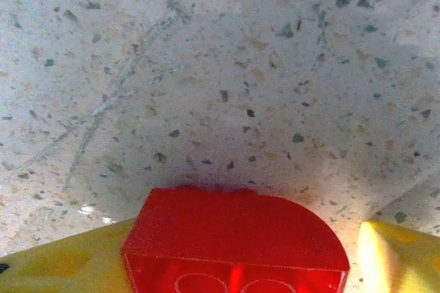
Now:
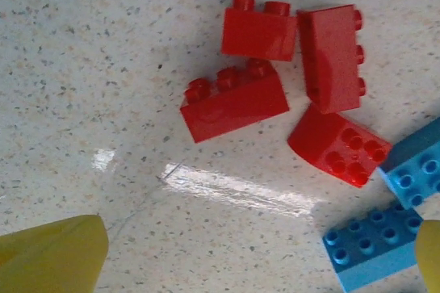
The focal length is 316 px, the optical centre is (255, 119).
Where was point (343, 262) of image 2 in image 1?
out of view
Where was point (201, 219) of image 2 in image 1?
[284, 133]
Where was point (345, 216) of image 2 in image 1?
out of view
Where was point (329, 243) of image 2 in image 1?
out of view
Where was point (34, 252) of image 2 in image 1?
on the gripper
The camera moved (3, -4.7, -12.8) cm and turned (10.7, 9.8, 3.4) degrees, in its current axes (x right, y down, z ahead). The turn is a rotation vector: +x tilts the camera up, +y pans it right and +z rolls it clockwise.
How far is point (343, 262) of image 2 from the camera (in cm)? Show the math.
In image 1: out of view, so can't triangulate
Depth ≈ 18.8 cm
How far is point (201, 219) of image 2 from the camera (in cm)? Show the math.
In image 1: (284, 133)
Lens distortion: small
Without the rotation = (284, 133) rotated by (-10.7, -9.8, -3.4) degrees = (232, 193)
Parallax in x = 232 - 201 = 31 px
Pixels from centre = 232 - 255 = -23 px
Depth = (focal length × move right - pixels from centre × move ahead) / parallax = (316 × 3 - (-23) × (-12.8)) / 31 = (948 - 294.4) / 31 = 653.6 / 31 = 21.1 cm
